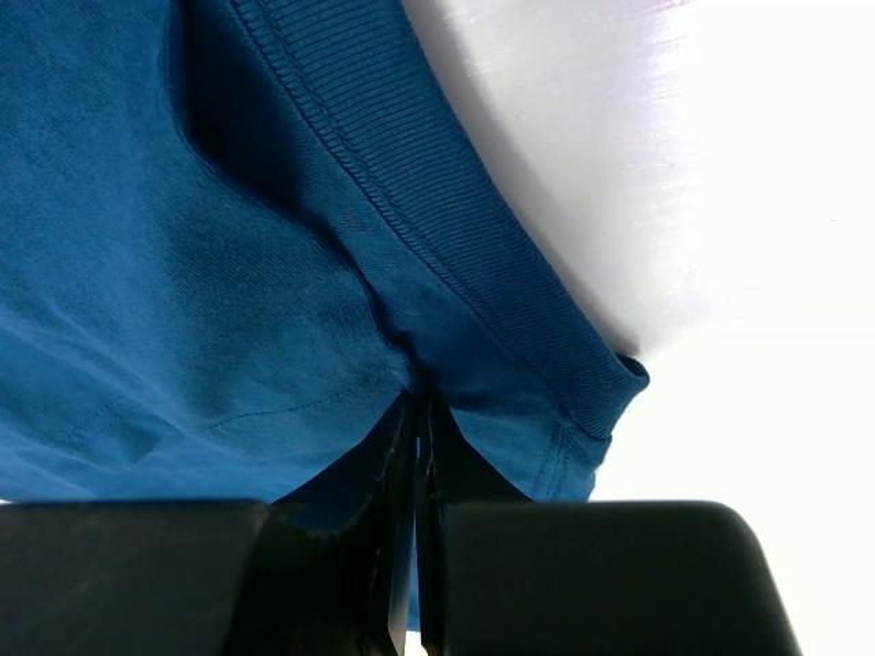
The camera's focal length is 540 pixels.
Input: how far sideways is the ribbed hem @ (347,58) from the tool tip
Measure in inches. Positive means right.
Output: -0.3
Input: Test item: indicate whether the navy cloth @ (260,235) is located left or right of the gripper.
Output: left
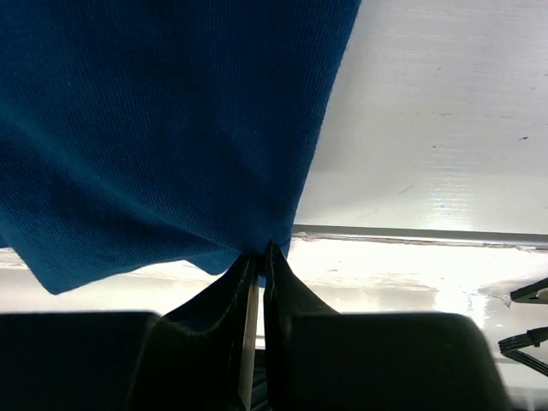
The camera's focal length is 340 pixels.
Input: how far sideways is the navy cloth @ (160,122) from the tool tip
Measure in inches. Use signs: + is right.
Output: -1.0
